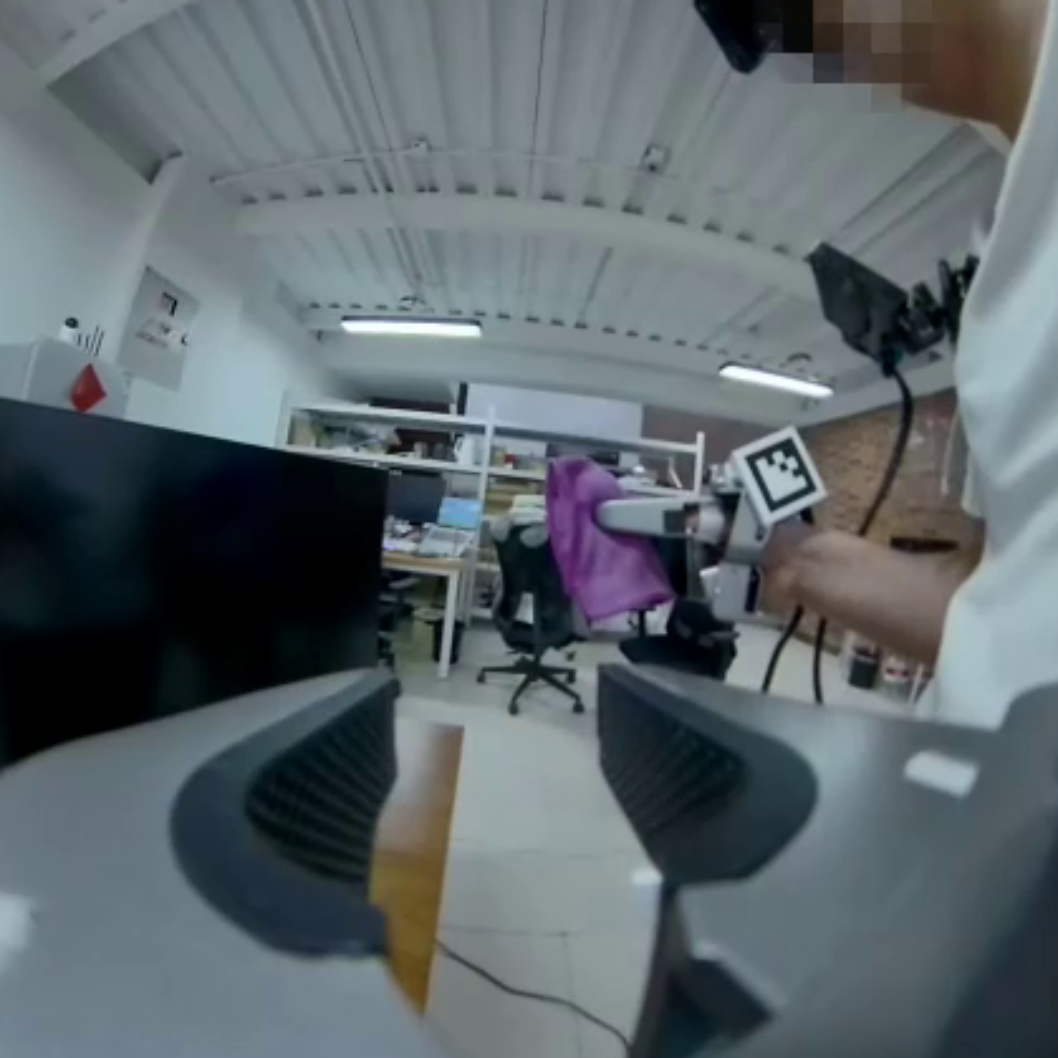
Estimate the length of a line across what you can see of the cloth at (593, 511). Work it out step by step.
True span ≈ 14.4 cm
Edge pixels: (575, 454), (627, 616)
Span in pixels = √((627 − 575)² + (616 − 454)²) = 170 px
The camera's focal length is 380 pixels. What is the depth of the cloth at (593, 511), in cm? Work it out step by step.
Distance from the camera = focal length × true span / span in pixels = 380 × 14.4 / 170 = 32.2 cm
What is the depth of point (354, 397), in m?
4.363
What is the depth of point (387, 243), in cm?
234.4
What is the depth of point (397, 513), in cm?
264.0
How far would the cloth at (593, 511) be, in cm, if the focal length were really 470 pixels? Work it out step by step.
Distance from the camera = focal length × true span / span in pixels = 470 × 14.4 / 170 = 39.8 cm
